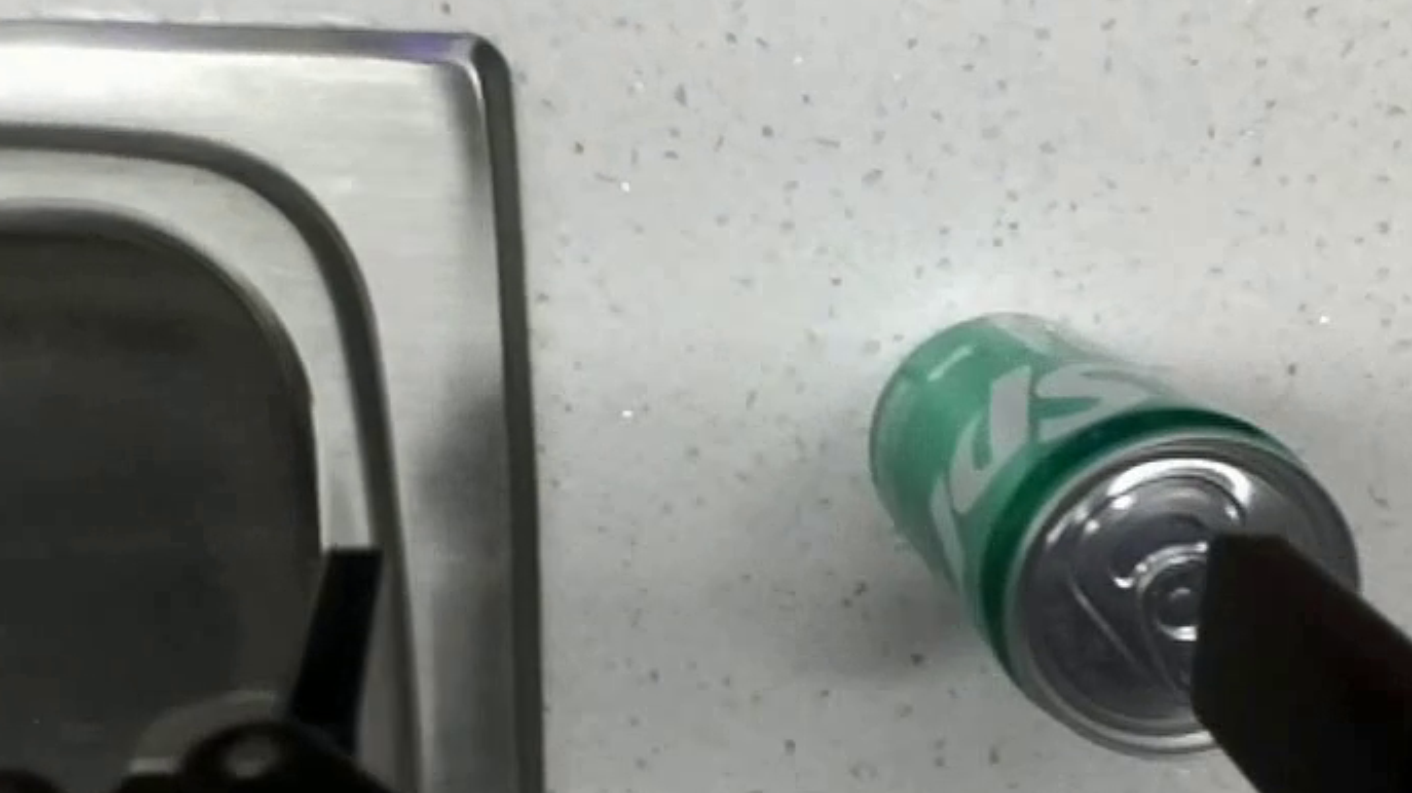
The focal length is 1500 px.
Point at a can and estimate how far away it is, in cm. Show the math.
Position in the image: (1094, 526)
Opposite edges: (982, 634), (1195, 403)
Apparent size = √((1195 − 982)² + (634 − 403)²) = 314 px
True size ≈ 5.0 cm
Distance = focal length × true size / apparent size = 1500 × 5.0 / 314 = 23.9 cm
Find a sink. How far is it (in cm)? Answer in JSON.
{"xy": [428, 241], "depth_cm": 32.3}
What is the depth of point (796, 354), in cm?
33.1
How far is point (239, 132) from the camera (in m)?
0.318
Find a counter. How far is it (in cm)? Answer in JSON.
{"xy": [747, 118], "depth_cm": 31.8}
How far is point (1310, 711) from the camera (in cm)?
13.6
